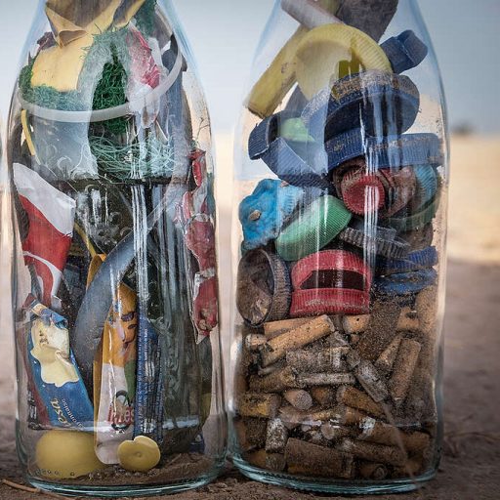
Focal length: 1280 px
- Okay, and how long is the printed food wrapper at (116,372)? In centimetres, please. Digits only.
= 7.8
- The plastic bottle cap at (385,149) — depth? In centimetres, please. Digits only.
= 49.6
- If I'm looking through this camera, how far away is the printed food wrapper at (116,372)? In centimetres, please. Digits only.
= 48.4
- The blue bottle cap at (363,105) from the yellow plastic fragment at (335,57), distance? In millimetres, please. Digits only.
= 23
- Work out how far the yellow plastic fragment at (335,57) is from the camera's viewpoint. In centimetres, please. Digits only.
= 50.5
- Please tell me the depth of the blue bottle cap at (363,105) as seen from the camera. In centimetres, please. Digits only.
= 49.8
